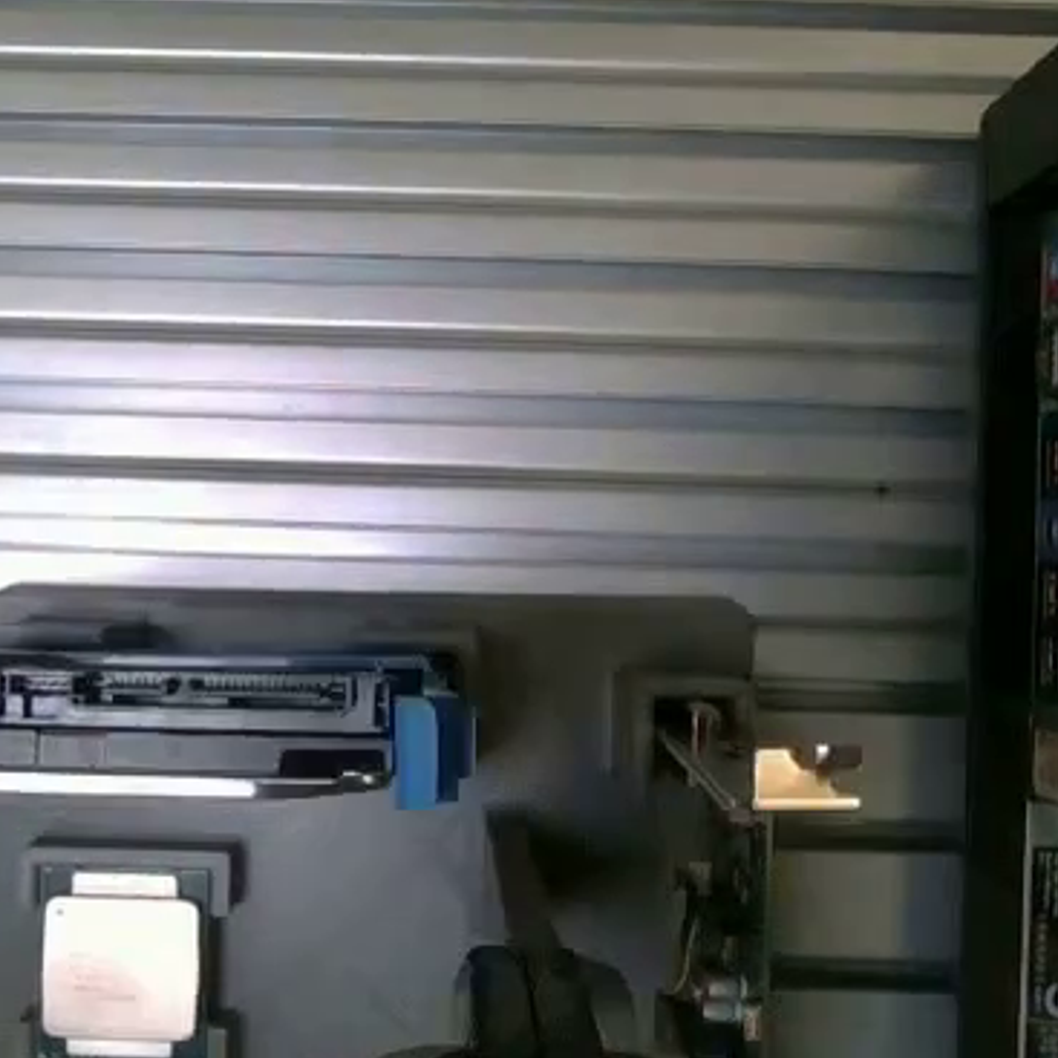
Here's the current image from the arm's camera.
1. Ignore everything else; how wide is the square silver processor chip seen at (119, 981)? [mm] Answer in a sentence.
The width across the square silver processor chip seen at (119, 981) works out to 43 mm.
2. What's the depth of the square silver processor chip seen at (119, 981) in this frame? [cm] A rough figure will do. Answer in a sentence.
The z-distance from the camera to the square silver processor chip seen at (119, 981) is 30 cm.
